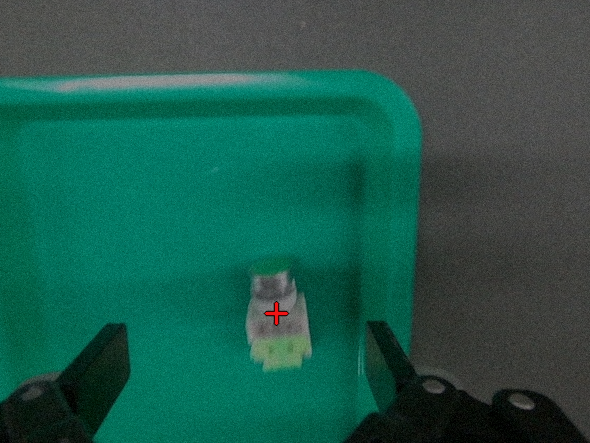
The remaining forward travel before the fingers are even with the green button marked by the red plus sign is 3 in.
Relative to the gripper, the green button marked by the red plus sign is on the right.
